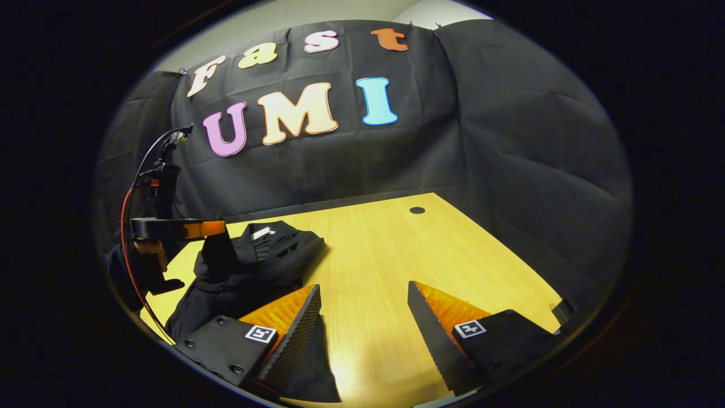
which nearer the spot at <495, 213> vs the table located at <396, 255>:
the table located at <396, 255>
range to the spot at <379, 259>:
0.412m
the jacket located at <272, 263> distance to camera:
0.365m
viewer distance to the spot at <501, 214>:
0.722m
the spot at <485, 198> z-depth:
0.804m
